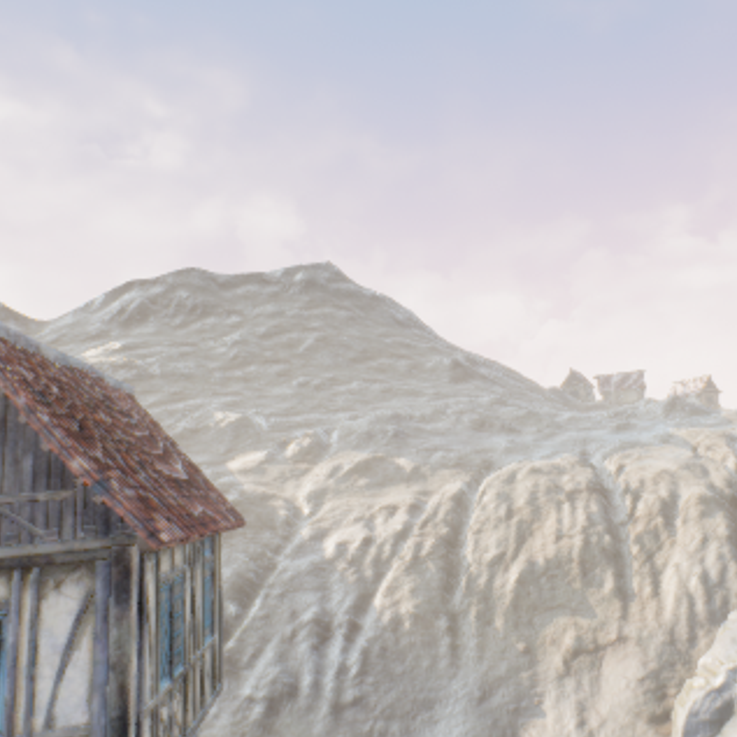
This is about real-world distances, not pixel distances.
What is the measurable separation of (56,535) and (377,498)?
44940 mm

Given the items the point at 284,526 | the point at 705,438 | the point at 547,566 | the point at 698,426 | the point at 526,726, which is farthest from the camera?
the point at 698,426

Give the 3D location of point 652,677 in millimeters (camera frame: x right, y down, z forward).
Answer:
(12099, 12987, 31160)

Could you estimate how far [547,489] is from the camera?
47888 mm

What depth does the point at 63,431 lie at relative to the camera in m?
10.0

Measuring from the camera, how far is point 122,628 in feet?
31.6

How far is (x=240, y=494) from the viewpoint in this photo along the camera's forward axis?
5401cm

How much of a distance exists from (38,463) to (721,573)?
34257mm

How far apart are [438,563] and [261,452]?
27.0 metres

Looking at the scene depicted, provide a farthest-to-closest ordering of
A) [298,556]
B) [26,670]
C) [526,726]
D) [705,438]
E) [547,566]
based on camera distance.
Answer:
[705,438], [298,556], [547,566], [526,726], [26,670]

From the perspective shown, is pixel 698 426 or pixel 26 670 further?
pixel 698 426

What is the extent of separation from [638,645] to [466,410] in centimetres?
4420

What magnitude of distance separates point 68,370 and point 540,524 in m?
35.8

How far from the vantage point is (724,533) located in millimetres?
38089

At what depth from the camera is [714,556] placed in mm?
36308

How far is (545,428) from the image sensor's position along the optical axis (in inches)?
2862

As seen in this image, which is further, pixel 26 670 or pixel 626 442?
pixel 626 442

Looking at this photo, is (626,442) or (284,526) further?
(626,442)

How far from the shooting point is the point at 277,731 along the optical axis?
32.2m

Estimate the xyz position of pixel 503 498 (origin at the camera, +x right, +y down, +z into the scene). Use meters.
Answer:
(9.00, 8.38, 48.11)

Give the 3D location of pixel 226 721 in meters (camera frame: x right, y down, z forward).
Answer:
(-5.38, 14.25, 32.91)

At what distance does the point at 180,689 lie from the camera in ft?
39.2

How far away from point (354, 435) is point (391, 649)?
1266 inches
